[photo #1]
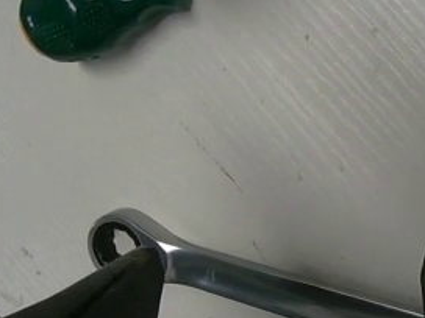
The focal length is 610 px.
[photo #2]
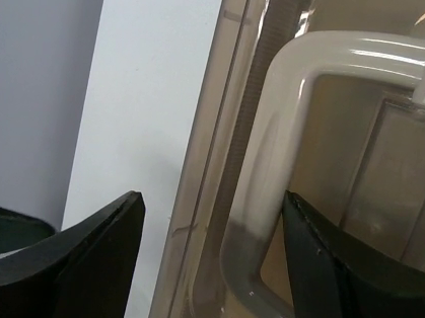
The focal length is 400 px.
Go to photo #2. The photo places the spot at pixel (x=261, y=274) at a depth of 160mm.
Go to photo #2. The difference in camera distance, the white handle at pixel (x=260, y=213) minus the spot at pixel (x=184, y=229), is -48mm.
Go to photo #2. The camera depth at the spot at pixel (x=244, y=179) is 154mm.
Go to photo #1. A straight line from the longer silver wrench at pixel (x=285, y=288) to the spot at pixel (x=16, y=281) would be 147mm long.
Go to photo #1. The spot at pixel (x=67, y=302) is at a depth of 110mm.
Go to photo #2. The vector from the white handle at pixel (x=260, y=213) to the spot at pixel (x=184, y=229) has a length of 59mm.
